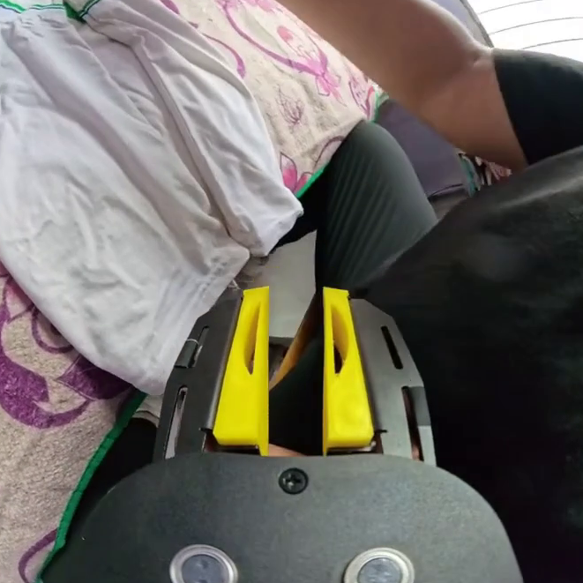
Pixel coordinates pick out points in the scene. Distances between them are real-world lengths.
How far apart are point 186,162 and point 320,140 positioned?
0.985 feet

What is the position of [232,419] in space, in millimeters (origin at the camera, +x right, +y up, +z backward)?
(-17, -37, -66)

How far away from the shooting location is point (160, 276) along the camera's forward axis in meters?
0.21

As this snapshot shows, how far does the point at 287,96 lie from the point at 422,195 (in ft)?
0.97

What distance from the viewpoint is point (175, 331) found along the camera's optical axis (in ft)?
0.73

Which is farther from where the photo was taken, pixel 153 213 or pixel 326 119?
pixel 326 119

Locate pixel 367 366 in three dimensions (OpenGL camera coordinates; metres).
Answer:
(0.026, -0.026, -0.080)

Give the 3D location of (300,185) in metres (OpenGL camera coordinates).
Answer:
(0.015, 0.184, -0.409)

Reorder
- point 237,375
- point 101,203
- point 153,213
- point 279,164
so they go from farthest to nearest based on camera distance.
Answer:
point 279,164 → point 153,213 → point 101,203 → point 237,375

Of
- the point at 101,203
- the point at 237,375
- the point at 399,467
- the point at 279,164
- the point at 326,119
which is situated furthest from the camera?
the point at 326,119

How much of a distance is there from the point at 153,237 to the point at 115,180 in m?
0.06

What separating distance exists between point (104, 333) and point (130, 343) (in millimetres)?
25

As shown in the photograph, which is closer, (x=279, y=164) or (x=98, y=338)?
(x=98, y=338)

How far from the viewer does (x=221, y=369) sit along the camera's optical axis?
0.08 meters

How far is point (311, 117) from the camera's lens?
39.1cm

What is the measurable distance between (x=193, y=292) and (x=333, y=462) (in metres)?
0.22

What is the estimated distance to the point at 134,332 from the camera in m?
0.19

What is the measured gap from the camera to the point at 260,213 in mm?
282

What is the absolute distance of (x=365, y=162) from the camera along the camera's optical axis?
1.479ft

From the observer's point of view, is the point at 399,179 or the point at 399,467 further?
the point at 399,179

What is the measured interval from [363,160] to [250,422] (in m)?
0.52

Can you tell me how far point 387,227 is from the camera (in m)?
0.40

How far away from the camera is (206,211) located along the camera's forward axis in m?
0.24
